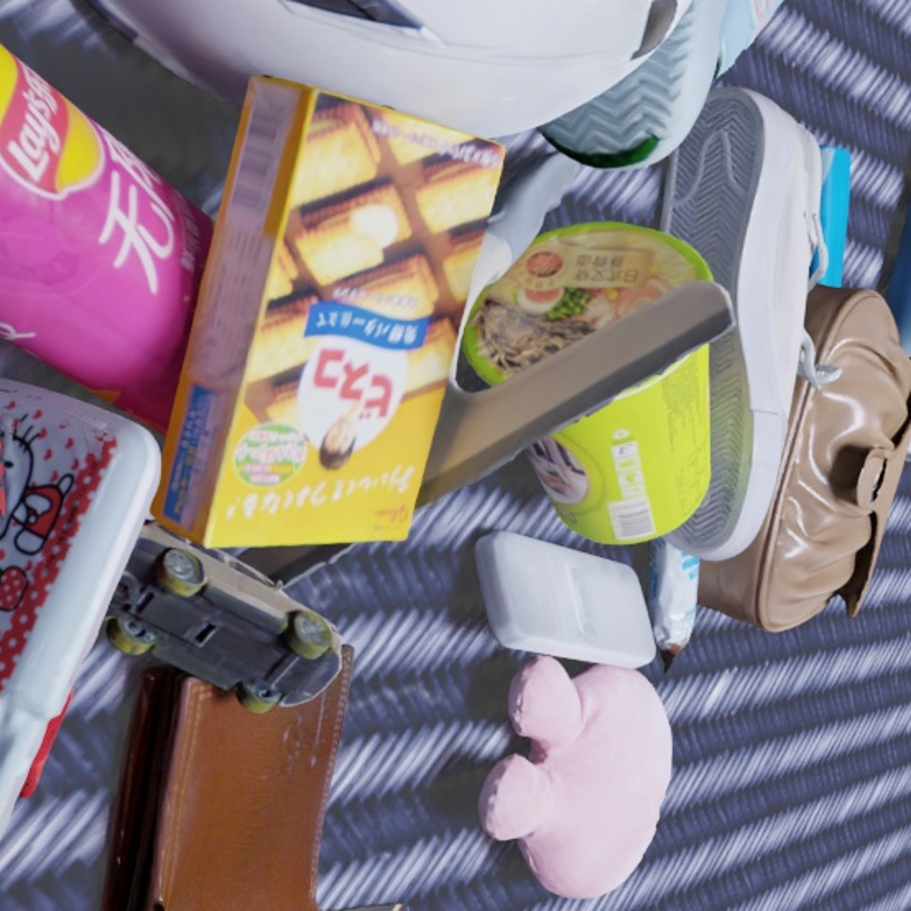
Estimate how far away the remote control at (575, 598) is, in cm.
74.3
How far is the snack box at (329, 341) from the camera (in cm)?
47.5
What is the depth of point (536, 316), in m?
0.636
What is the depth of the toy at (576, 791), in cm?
76.2
